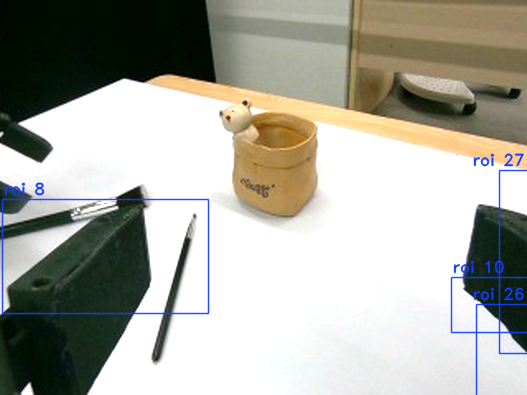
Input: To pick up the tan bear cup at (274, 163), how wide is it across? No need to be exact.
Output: Roughly 74 mm.
